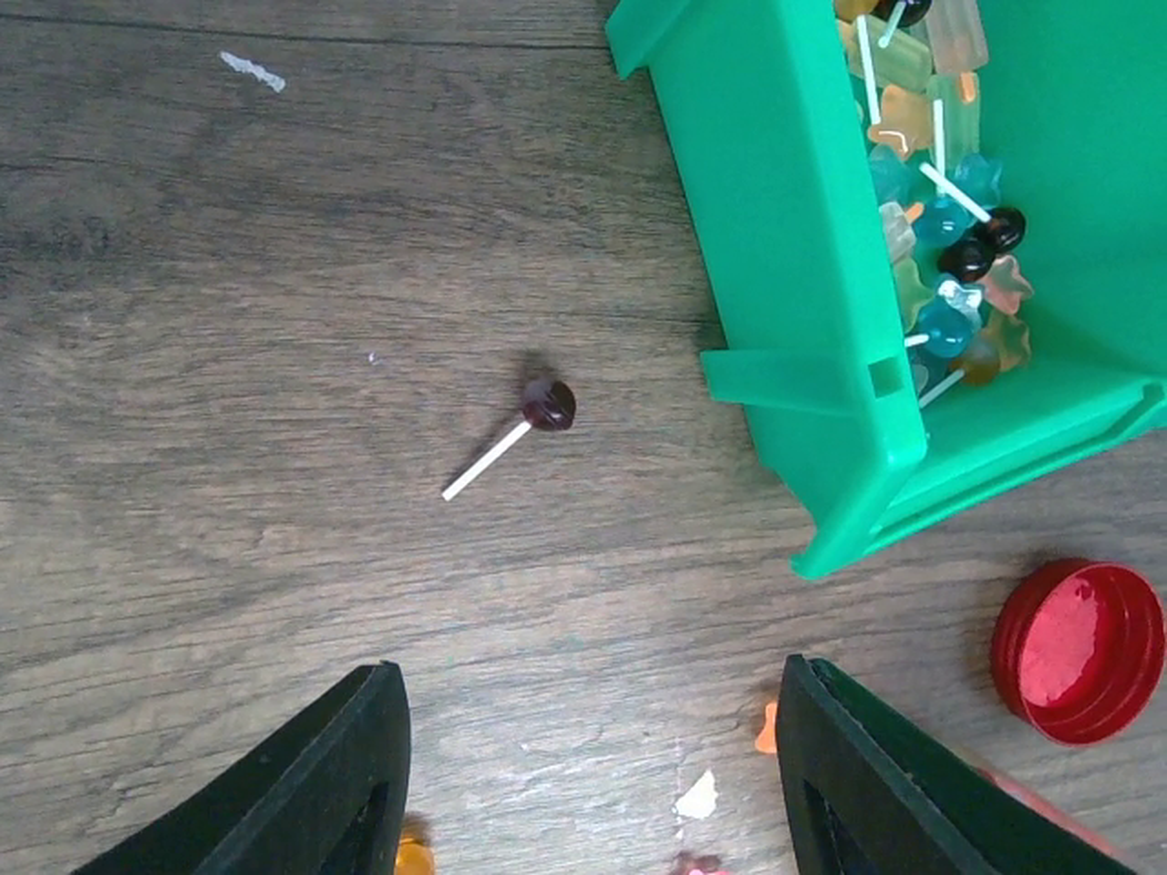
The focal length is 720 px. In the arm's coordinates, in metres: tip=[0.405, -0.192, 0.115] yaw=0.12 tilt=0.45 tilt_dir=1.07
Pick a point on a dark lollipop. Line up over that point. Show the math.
Dark lollipop: at (549, 403)
Going straight down, the gripper lands at: (491, 543)
Error right in the image ≈ 0.014 m
Error up in the image ≈ 0.038 m
Image right, in the arm's axes = (cos(yaw), sin(yaw)) = (cos(0.12), sin(0.12)) = (0.993, 0.120)
Image up, in the arm's axes = (-sin(yaw), cos(yaw)) = (-0.120, 0.993)
Move = error right * image right + error up * image up = 0.014 * (0.993, 0.120) + 0.038 * (-0.120, 0.993) = (0.009, 0.039) m
Goal = tip + move = (0.405, -0.192) + (0.009, 0.039) = (0.414, -0.153) m
Length of the move = sqrt(0.009^2 + 0.039^2) = 0.040 m
Lined up already (within 0.02 m)? 0.040 >= 0.02, so no
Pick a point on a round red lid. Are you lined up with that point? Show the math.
Round red lid: at (1076, 646)
Going straight down, the gripper lands at: (491, 543)
Error right in the image ≈ 0.210 m
Error up in the image ≈ -0.052 m
Image right, in the arm's axes = (cos(yaw), sin(yaw)) = (cos(0.12), sin(0.12)) = (0.993, 0.120)
Image up, in the arm's axes = (-sin(yaw), cos(yaw)) = (-0.120, 0.993)
Move = error right * image right + error up * image up = 0.210 * (0.993, 0.120) + (-0.052) * (-0.120, 0.993) = (0.215, -0.026) m
Goal = tip + move = (0.405, -0.192) + (0.215, -0.026) = (0.620, -0.218) m
Length of the move = sqrt(0.215^2 + (-0.026)^2) = 0.217 m
Lined up (within 0.02 m)? 0.217 >= 0.02, so no
